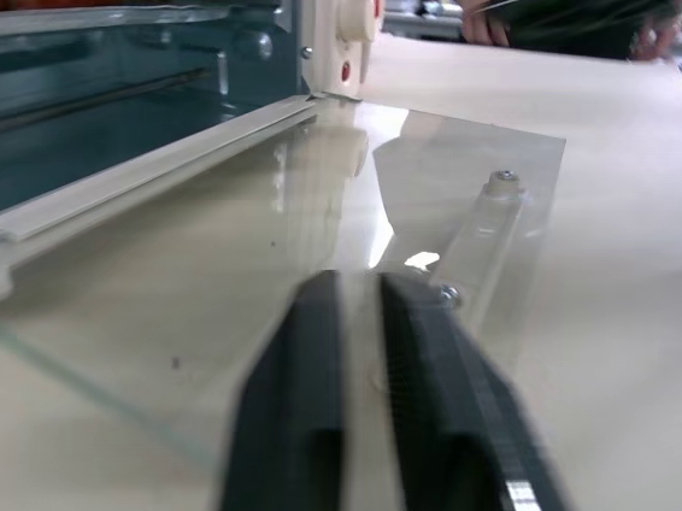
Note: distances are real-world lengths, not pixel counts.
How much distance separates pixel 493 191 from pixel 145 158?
16.1 centimetres

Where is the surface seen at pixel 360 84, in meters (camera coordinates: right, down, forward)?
(0.016, -0.142, 0.396)

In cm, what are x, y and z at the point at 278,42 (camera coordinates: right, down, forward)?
(-4.2, -14.5, 32.2)

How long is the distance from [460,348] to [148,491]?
7.5cm

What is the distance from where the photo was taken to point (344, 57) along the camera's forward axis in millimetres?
341

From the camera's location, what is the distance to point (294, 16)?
0.305 m

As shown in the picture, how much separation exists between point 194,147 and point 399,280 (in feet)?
0.475

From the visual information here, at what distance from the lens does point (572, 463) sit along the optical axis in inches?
4.83

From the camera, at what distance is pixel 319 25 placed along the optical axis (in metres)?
0.309

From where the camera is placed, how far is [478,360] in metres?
0.071

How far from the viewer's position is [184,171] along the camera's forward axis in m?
0.197

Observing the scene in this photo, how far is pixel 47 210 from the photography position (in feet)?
0.475

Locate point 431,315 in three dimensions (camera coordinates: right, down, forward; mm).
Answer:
(15, 10, 78)

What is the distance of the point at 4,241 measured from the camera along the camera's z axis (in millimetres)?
134

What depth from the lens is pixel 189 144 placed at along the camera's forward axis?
0.673ft
